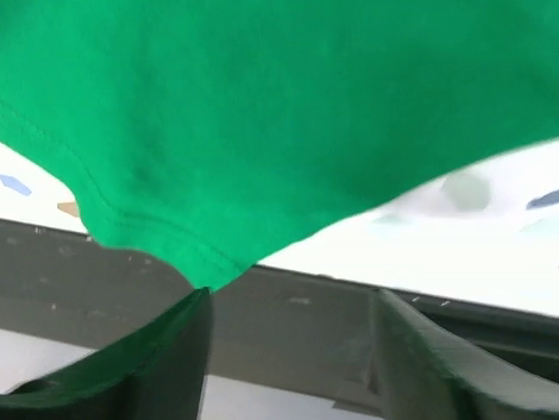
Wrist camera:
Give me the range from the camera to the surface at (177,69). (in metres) 0.139 metres
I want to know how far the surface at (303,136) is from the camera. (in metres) 0.146 metres
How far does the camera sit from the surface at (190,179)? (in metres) 0.170 metres
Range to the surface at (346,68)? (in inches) 5.0 inches
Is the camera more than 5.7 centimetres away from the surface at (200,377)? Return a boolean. true
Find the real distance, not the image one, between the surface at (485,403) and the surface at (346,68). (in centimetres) 9.3 centimetres
